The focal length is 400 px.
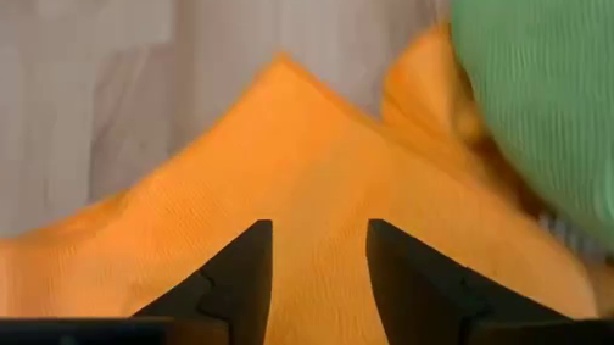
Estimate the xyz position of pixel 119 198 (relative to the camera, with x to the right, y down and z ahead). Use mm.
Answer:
(-89, 12, 184)

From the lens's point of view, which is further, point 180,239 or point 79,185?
point 79,185

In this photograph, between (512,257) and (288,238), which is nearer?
(512,257)

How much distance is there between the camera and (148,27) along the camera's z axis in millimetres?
222

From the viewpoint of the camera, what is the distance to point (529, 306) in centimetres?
6.4

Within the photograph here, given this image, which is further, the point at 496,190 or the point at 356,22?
the point at 356,22

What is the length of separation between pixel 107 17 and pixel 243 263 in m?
0.215

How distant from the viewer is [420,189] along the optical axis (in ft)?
0.502

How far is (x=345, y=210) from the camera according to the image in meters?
0.159

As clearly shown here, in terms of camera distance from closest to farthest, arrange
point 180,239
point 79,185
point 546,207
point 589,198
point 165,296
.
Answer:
point 165,296, point 589,198, point 546,207, point 180,239, point 79,185

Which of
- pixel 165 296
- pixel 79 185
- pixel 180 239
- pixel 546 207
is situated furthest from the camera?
pixel 79 185

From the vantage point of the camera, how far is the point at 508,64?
0.151m

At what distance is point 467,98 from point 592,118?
0.150ft

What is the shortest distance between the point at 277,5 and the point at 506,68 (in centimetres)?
12.2

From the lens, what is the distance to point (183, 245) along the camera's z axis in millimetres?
167

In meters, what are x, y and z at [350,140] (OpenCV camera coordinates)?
(0.018, -0.014, 0.172)

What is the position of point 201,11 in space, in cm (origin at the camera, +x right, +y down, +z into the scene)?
(-6.0, -9.1, 21.8)

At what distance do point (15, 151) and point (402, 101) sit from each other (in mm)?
211

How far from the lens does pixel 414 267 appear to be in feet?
0.253

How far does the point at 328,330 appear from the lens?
0.142 meters

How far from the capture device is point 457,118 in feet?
0.533

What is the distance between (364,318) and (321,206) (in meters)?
0.045

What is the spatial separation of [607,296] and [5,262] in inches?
9.35
